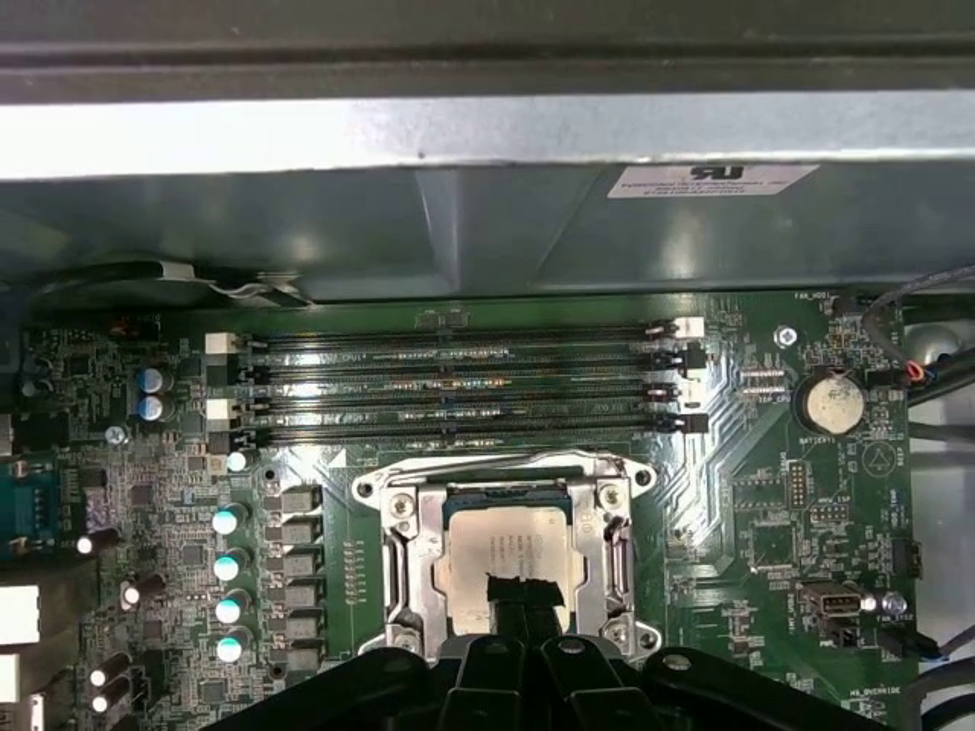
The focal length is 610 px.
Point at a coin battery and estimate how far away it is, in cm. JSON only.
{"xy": [831, 405], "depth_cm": 20.7}
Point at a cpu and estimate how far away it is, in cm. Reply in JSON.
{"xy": [509, 544], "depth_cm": 20.0}
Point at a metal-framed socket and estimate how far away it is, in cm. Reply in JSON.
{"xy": [399, 558], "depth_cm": 20.2}
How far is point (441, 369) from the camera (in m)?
0.21
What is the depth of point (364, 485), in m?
0.21
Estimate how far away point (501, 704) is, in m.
0.09
